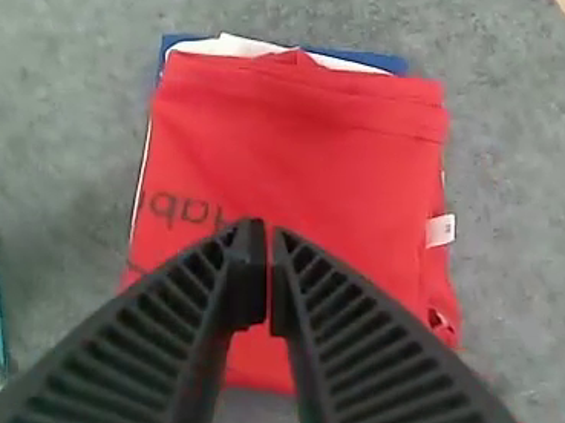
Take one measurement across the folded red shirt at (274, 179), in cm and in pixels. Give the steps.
True size: about 14.9 cm
Edges: (146, 156), (442, 209)
Apparent size = sqrt((442 - 146)^2 + (209 - 156)^2) = 301 px
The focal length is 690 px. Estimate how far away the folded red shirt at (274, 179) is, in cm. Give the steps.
Depth = focal length * true size / apparent size = 690 * 14.9 / 301 = 34.2 cm
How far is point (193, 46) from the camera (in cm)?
37.3
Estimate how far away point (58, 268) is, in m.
0.346
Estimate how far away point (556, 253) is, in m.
0.411
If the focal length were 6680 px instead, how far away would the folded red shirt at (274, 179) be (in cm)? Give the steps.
Depth = focal length * true size / apparent size = 6680 * 14.9 / 301 = 330.7 cm
